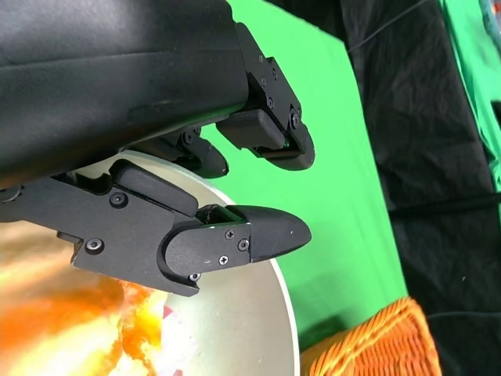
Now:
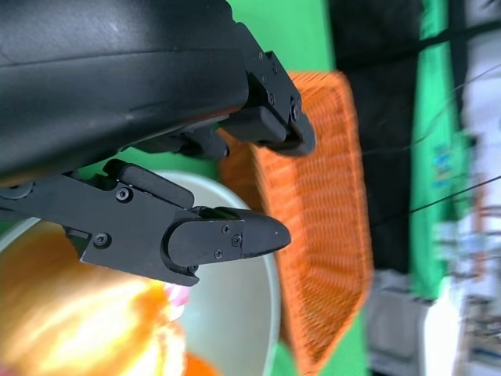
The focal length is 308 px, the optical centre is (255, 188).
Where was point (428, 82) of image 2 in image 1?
out of view
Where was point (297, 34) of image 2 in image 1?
[356, 224]
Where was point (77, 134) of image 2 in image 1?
on the gripper
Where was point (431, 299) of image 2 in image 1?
out of view
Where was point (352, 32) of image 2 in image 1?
[413, 182]
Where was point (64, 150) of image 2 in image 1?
on the gripper
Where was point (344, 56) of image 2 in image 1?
[407, 205]
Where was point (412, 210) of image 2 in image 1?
out of view
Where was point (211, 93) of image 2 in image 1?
on the gripper
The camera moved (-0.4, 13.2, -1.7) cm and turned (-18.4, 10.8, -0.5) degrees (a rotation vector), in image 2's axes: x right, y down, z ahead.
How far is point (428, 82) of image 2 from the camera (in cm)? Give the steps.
Match in image 1: out of view, so can't triangulate
Depth by eye ≈ 71.5 cm
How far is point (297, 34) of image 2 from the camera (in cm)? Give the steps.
Match in image 1: (356, 224)
Lens distortion: small
Corrected for the turn = (356, 224) rotated by (18.4, -10.8, 0.5) degrees = (295, 125)
Parallax in y = 125 − 34 = 91 px
Pixels from centre = 125 − 188 = -63 px
Depth = (focal length × move down − pixels from centre × move ahead) ÷ parallax = (308 × 13.2 − (-63) × (-1.7)) ÷ 91 = (4065.6 − 107.1) ÷ 91 = 3958.5 ÷ 91 = 43.5 cm
